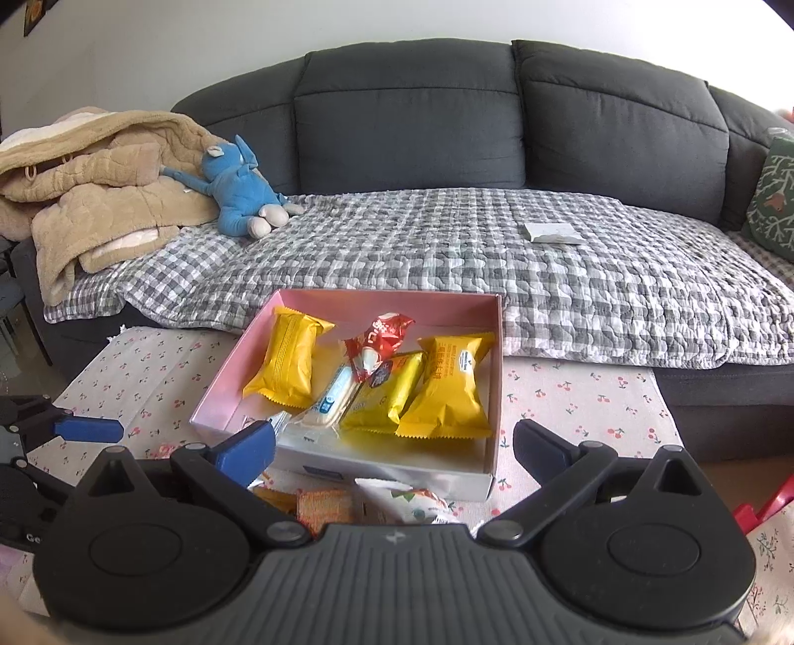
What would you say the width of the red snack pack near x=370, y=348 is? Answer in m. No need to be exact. My estimate is 0.03 metres.
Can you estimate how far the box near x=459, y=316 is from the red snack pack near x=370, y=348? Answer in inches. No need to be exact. About 4 inches apart.
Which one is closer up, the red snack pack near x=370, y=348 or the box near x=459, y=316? It's the red snack pack.
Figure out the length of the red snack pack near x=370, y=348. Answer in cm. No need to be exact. Looks like 6 centimetres.
